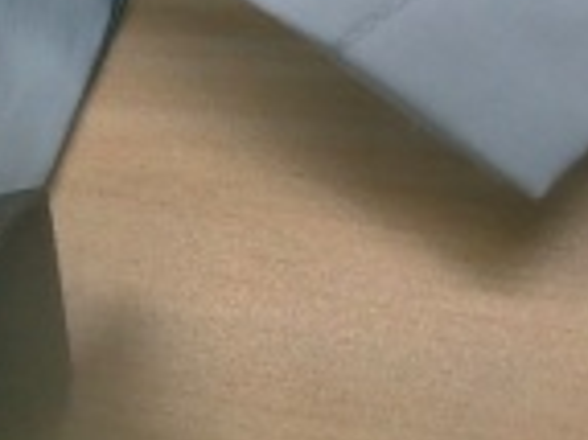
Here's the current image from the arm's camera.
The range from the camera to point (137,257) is 0.11 m.
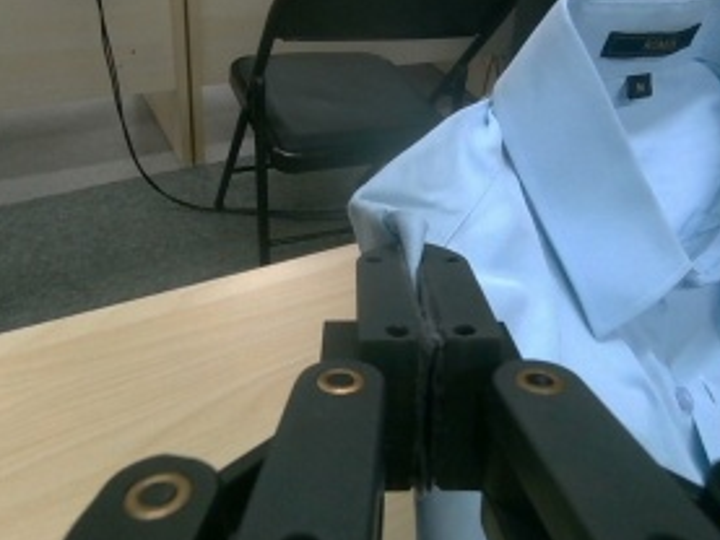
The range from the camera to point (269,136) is 1.02 m.
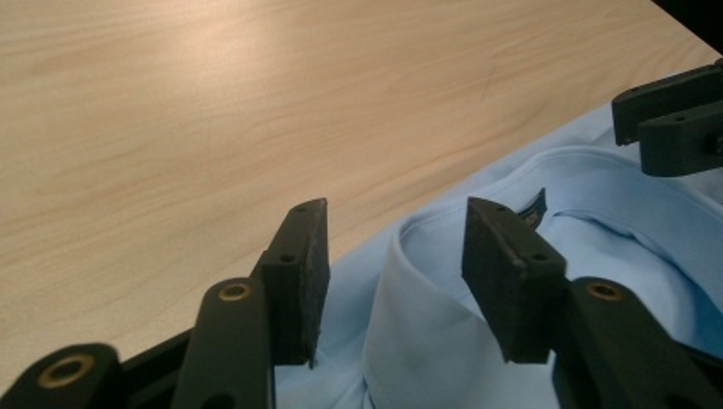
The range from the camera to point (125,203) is 0.14 m.
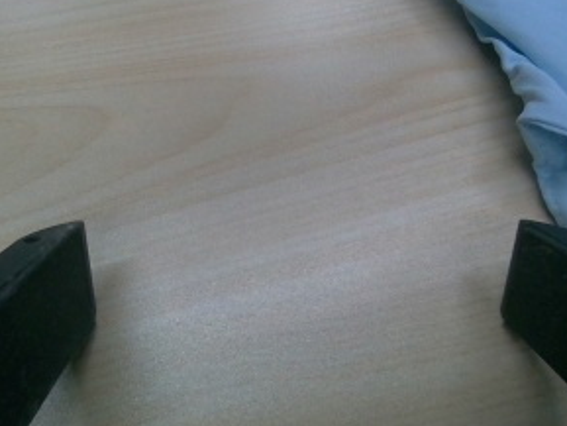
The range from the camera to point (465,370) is 0.10 m.
